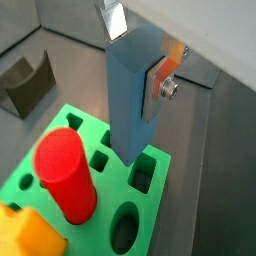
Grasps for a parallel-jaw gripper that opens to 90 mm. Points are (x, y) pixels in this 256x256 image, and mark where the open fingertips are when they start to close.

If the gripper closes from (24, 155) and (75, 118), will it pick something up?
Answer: No

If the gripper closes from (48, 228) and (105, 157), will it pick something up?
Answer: No

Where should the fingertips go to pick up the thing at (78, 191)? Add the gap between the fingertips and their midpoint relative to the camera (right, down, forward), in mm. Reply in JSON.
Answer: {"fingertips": [[36, 195], [94, 151]], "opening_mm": 71, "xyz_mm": [-67, 37, 180]}

